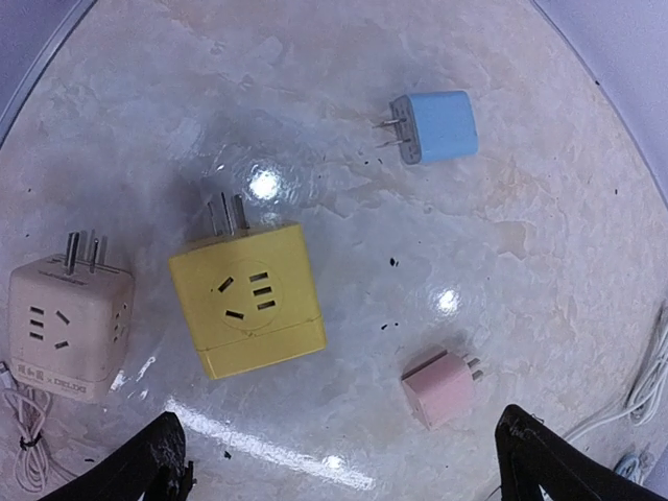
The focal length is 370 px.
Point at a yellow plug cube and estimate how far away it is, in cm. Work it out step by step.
Location: (244, 287)
Edge pixels: (185, 315), (312, 282)
Apparent size = √((312 − 185)² + (315 − 282)²) = 131 px
Actual size ≈ 5.7 cm
Depth = focal length × actual size / apparent size = 370 × 5.7 / 131 = 16.1 cm
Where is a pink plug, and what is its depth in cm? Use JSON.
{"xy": [439, 390], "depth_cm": 22.6}
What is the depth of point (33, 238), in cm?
16.9
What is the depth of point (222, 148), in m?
0.195
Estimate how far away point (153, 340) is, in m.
0.198
